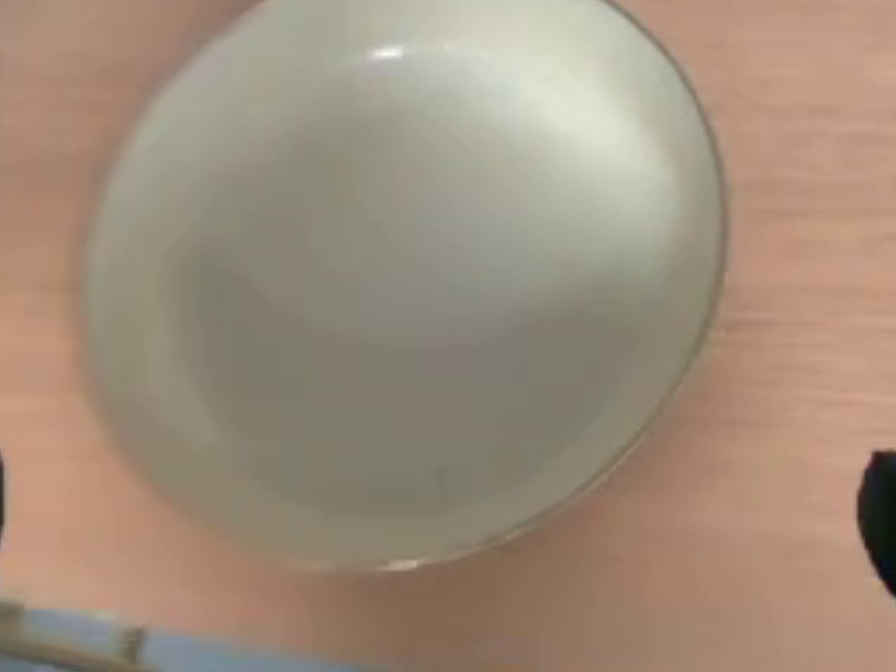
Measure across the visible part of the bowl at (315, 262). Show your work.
Actual size ~ 16.2 cm
Opposite edges: (89, 262), (722, 262)
Size in the image = 722 - 89 = 633 px
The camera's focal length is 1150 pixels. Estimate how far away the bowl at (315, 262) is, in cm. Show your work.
Distance = focal length * actual size / size in the image = 1150 * 16.2 / 633 = 29.4 cm
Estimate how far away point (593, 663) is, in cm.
25.1
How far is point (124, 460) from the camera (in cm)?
29.6
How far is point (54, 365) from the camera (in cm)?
31.2
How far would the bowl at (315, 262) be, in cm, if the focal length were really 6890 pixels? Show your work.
Distance = focal length * actual size / size in the image = 6890 * 16.2 / 633 = 176.3 cm
